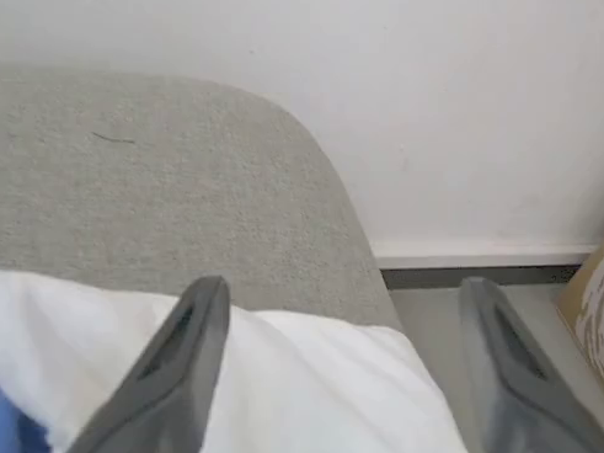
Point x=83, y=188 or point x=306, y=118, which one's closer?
Point x=83, y=188
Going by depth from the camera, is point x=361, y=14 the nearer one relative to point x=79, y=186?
No
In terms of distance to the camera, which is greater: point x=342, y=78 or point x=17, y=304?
Point x=342, y=78
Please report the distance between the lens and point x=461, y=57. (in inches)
About 21.5 inches
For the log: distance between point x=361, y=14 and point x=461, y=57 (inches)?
About 4.4 inches
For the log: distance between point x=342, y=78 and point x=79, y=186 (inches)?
About 12.0 inches
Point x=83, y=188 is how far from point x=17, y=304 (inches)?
About 6.7 inches
